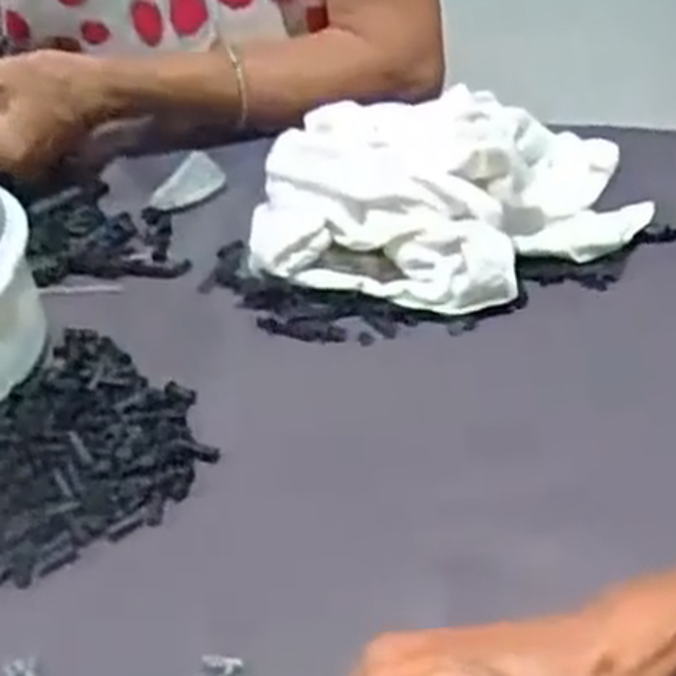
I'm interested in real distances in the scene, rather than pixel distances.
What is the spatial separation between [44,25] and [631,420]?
1.740ft

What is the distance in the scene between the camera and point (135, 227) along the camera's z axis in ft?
2.33

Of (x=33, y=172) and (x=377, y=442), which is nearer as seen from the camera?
(x=377, y=442)

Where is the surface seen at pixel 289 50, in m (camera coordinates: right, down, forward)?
(-0.030, -0.188, 0.756)

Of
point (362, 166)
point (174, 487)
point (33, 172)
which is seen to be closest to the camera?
point (174, 487)

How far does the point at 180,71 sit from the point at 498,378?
314mm

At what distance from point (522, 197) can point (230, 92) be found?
9.39 inches

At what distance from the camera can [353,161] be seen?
612 mm

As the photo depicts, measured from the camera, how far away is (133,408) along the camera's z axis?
1.873 ft

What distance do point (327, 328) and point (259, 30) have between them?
25.8cm

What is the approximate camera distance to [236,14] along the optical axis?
76.7 cm

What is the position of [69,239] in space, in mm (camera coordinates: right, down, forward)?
(-157, -59, 705)

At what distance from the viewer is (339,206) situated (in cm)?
60.2

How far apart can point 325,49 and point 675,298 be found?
0.995 feet

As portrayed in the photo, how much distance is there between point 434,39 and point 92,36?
0.775 feet

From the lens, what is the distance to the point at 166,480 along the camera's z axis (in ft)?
1.76

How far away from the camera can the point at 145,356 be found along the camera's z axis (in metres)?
0.61

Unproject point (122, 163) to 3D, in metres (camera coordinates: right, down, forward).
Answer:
(-0.136, -0.113, 0.759)

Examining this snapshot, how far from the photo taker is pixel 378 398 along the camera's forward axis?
0.56 meters

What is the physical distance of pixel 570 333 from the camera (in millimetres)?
577

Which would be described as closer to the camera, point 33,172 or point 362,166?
point 362,166

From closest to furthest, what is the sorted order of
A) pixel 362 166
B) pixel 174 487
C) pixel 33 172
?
pixel 174 487 < pixel 362 166 < pixel 33 172
